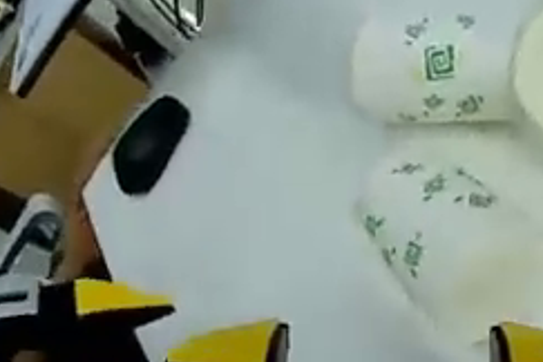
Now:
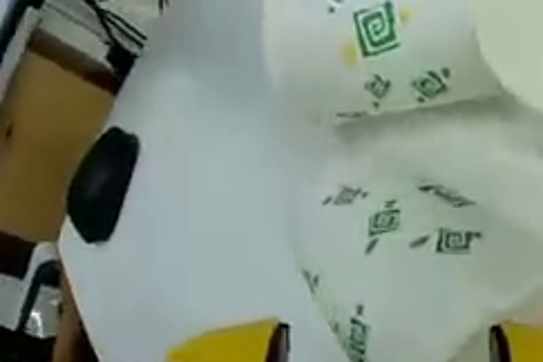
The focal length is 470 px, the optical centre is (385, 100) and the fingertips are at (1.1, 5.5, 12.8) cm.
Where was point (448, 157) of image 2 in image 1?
[471, 156]
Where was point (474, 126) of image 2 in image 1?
[490, 138]
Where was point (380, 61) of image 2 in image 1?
[439, 85]
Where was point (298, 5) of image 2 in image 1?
[381, 34]
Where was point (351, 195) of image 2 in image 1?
[412, 169]
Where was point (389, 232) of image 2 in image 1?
[439, 191]
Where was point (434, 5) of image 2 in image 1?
[483, 53]
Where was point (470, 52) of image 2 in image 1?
[503, 89]
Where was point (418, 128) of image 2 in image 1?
[453, 134]
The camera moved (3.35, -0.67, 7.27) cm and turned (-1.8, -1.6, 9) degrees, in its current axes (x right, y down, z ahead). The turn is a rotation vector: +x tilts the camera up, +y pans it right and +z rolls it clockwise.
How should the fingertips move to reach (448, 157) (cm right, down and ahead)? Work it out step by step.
Match in image 1: (471, 156)
Lens distortion: small
With the camera's turn undone = (471, 156) rotated by (1.8, 1.6, -9) degrees = (491, 126)
Parallax in x = 491 - 448 = 43 px
Pixels from centre = 491 - 385 = 106 px
Depth = (focal length · move right - pixels from centre · move ahead) / parallax = (470 · 3.35 - 106 · 7.27) / 43 = (1574.5 - 770.62) / 43 = 803.88 / 43 = 18.7 cm
Right of the camera = (x - centre x) · depth / focal length = (448 - 385) · 18.7 / 470 = 2.5 cm
Down from the camera = (y - centre y) · depth / focal length = (157 - 100) · 18.7 / 470 = 2.3 cm
Offset = (right, down, depth) - fingertips = (2.5, 2.3, 18.7) - (1.1, 5.5, 12.8) = (1.4, -3.2, 5.9) cm
If I closed now, would that point be between the fingertips? no
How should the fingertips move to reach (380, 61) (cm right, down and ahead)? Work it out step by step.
Match in image 1: (439, 85)
Lens distortion: small
With the camera's turn undone = (439, 85) rotated by (1.8, 1.6, -9) degrees = (448, 61)
Parallax in x = 448 - 380 = 68 px
Pixels from centre = 448 - 385 = 63 px
Depth = (focal length · move right - pixels from centre · move ahead) / parallax = (470 · 3.35 - 63 · 7.27) / 68 = (1574.5 - 458.01) / 68 = 1116.49 / 68 = 16.4 cm
Right of the camera = (x - centre x) · depth / focal length = (380 - 385) · 16.4 / 470 = -0.2 cm
Down from the camera = (y - centre y) · depth / focal length = (61 - 100) · 16.4 / 470 = -1.4 cm
Offset = (right, down, depth) - fingertips = (-0.2, -1.4, 16.4) - (1.1, 5.5, 12.8) = (-1.3, -6.9, 3.6) cm
If I closed now, would that point be between the fingertips? no
